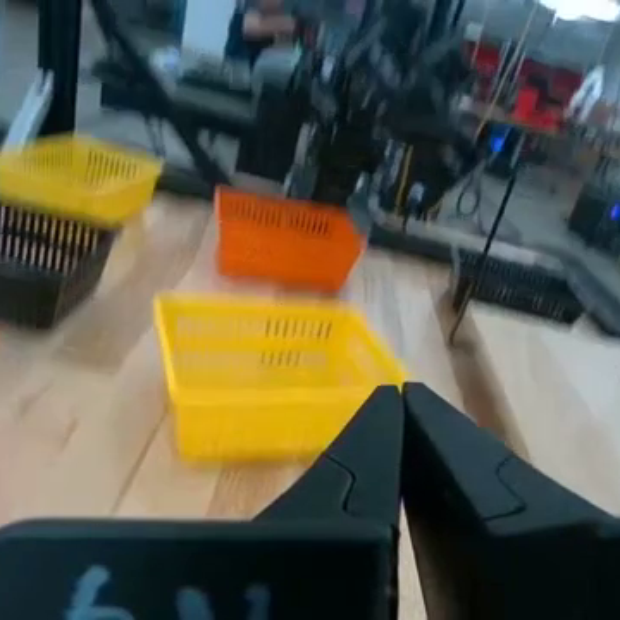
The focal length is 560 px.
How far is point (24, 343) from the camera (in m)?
0.37
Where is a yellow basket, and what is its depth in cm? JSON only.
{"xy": [276, 367], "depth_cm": 43.4}
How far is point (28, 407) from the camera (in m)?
0.32
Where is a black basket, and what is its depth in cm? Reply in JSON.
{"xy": [19, 283], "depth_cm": 38.7}
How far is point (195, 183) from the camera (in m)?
0.74
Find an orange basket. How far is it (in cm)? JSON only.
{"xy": [291, 240], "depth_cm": 57.1}
